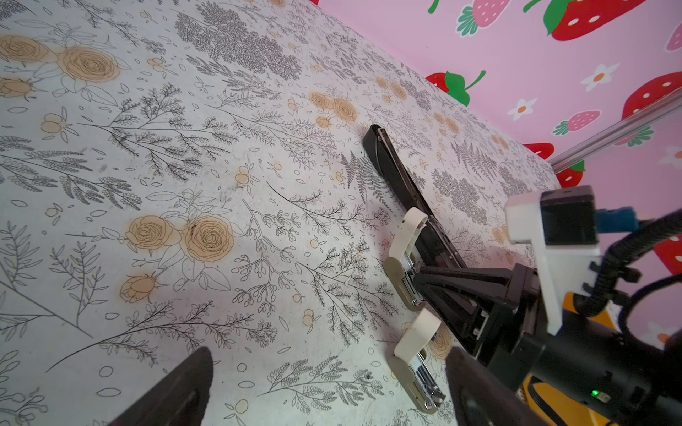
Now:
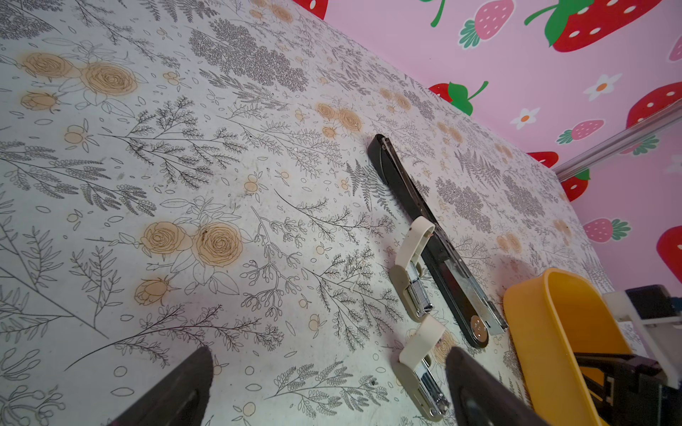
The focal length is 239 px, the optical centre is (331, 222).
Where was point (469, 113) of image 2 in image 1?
[466, 103]
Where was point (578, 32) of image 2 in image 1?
[577, 20]
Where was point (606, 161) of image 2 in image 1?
[601, 152]
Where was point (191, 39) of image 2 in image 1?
[177, 23]
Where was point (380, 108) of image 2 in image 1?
[376, 98]
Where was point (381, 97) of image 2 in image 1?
[377, 86]
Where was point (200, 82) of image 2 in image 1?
[187, 69]
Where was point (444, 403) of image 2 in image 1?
[439, 395]
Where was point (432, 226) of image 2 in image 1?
[425, 217]
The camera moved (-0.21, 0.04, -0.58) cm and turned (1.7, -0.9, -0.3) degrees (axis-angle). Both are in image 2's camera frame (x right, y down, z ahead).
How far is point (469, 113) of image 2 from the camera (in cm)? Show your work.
Match in image 1: (466, 103)
Lens distortion: small
Corrected for the turn = (466, 103) rotated by (-1.7, 0.9, 0.3) degrees = (470, 111)
Parallax in y = 111 − 113 = -2 px, too small to triangulate
Depth ≈ 64.3 cm
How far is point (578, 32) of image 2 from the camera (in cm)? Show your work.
Match in image 1: (577, 20)
Lens distortion: small, but non-square pixels can throw off triangulation
Depth ≈ 49.1 cm
